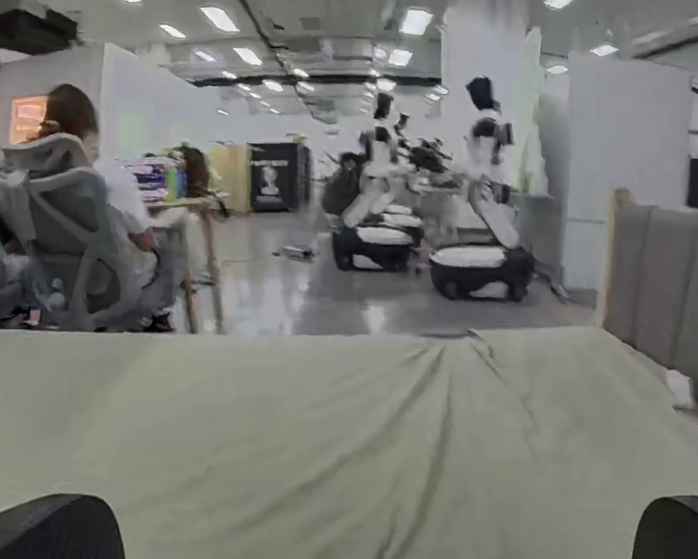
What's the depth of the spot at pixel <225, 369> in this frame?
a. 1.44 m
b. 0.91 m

b. 0.91 m

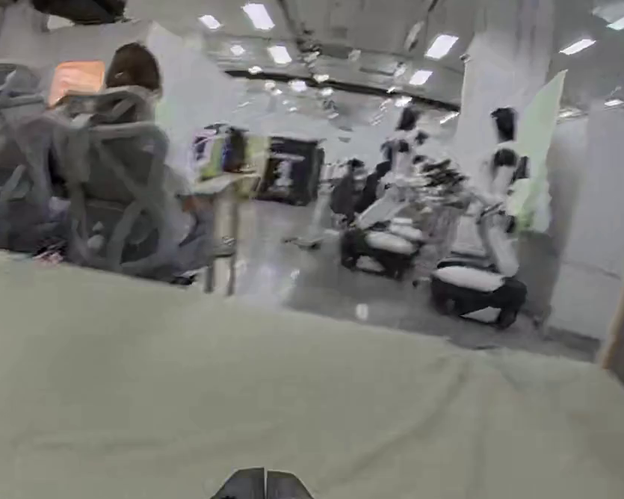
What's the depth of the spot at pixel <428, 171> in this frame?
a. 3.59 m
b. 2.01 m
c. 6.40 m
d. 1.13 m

a. 3.59 m

